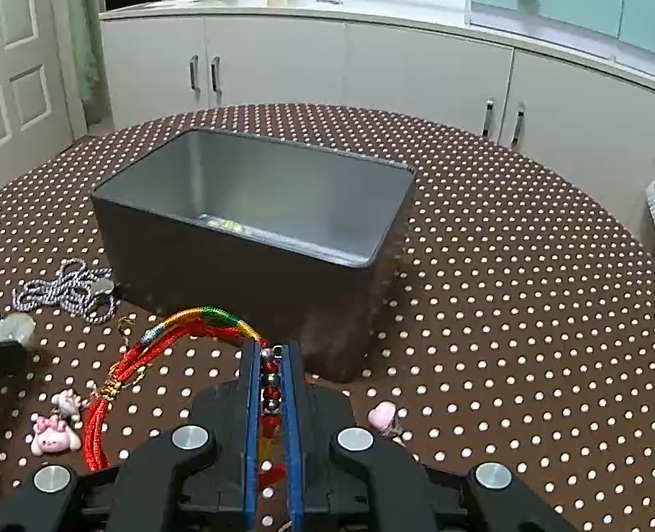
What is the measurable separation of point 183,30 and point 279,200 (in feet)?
3.26

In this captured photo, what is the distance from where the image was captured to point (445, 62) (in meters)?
0.86

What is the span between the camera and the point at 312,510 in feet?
0.21

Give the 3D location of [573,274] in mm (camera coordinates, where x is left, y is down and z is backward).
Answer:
(-168, 8, -270)

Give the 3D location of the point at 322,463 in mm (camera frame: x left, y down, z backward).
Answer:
(0, 36, -76)

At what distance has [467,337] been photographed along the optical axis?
224mm

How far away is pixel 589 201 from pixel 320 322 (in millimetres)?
310

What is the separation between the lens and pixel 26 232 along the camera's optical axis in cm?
27.3

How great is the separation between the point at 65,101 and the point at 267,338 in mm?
2338

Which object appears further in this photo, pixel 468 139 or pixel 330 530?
pixel 468 139

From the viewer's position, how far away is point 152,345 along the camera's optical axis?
121mm

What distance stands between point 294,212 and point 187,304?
93 millimetres

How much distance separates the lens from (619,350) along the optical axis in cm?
21.4

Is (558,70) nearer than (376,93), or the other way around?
(558,70)

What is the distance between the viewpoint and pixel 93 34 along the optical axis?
195.1 cm

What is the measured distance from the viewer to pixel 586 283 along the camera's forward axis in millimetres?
263

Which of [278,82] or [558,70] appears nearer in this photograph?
[558,70]
